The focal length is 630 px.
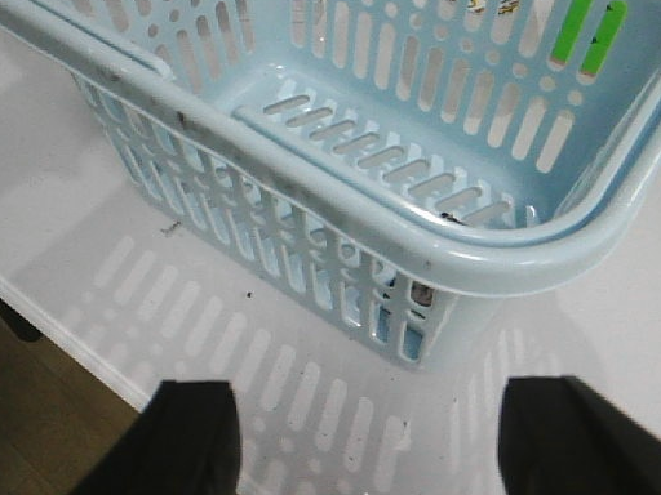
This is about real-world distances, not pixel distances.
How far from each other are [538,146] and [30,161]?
354 mm

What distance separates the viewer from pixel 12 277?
41.5cm

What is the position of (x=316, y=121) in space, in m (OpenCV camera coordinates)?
(-0.010, -0.095, 0.482)

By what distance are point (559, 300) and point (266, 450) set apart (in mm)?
207

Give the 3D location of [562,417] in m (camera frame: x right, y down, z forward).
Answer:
(0.036, 0.026, 0.097)

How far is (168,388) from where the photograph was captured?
4.35 inches

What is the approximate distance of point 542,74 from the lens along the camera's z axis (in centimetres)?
37.7

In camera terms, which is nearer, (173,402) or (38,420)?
(173,402)

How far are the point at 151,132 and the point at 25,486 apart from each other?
0.980 metres

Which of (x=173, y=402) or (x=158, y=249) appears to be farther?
(x=158, y=249)

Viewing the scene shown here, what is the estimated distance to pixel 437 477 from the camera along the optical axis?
0.349 metres

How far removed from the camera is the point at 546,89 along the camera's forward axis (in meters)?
0.386

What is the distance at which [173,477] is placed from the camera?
0.282 feet

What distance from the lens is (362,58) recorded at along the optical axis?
481 mm

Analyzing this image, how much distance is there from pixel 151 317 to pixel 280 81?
0.214 m

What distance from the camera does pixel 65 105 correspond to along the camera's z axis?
0.497 m

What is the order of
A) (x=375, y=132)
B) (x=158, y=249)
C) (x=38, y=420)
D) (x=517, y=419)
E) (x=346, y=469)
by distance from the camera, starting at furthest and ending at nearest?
(x=38, y=420) → (x=375, y=132) → (x=158, y=249) → (x=346, y=469) → (x=517, y=419)

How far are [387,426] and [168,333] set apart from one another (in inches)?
5.70

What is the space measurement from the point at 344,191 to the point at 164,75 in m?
0.092

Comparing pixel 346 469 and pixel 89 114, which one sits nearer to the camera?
pixel 346 469

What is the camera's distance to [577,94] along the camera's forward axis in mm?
374

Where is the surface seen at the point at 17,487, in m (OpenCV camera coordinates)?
(-0.521, 0.401, 1.085)

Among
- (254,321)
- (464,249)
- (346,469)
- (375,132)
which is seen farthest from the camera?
(375,132)
